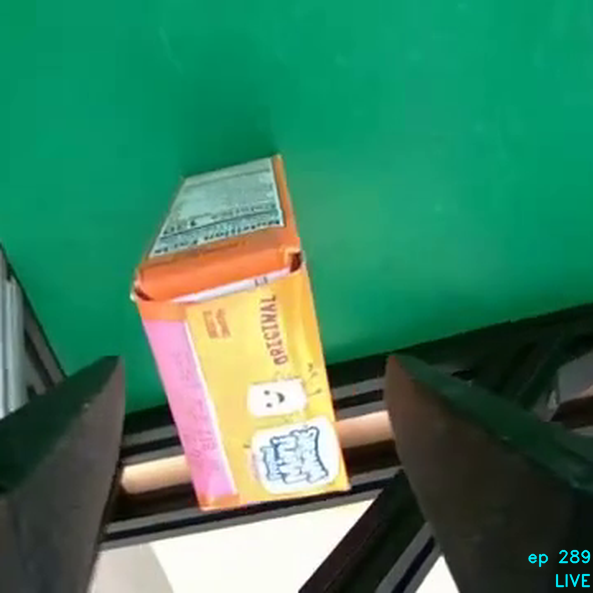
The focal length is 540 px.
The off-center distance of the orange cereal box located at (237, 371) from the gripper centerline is 0.006 meters to the left.
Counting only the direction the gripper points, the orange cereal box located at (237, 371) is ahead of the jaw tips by 0.017 meters.
